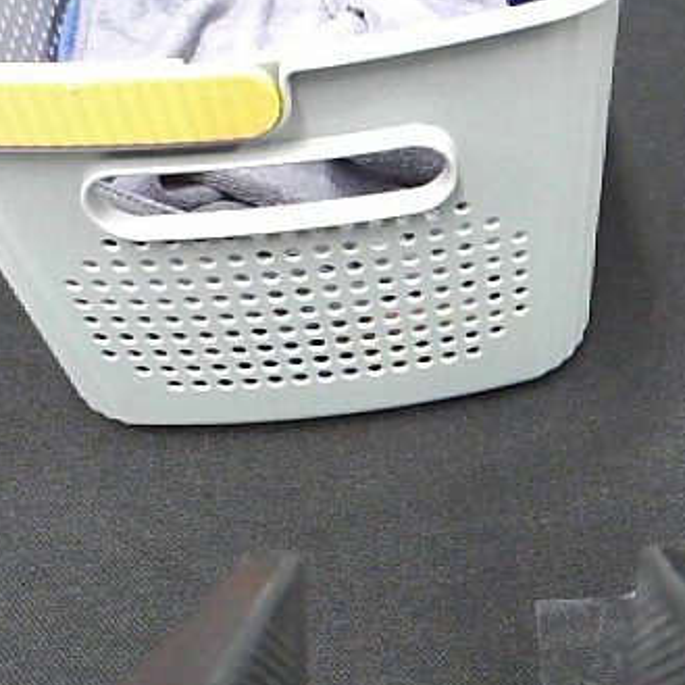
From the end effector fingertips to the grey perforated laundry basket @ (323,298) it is 11 inches.
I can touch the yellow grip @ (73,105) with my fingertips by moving 4 inches left, 1 inch up and 8 inches forward.
